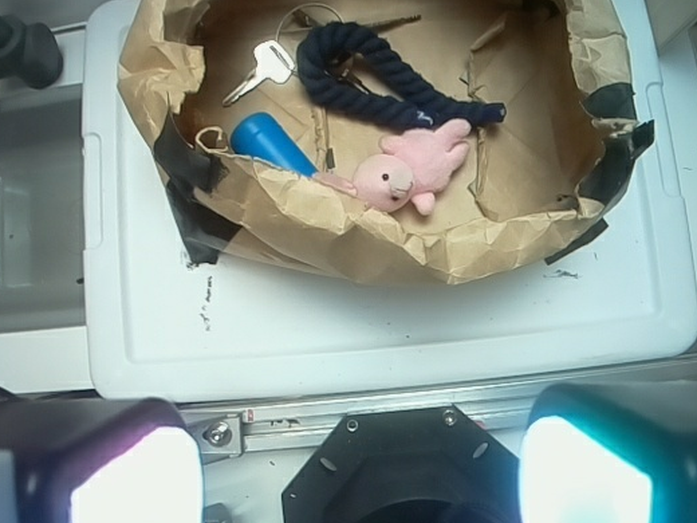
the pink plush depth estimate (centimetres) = 27.1
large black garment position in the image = No large black garment visible.
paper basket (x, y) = column 343, row 228
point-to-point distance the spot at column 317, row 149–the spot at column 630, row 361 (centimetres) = 26.6
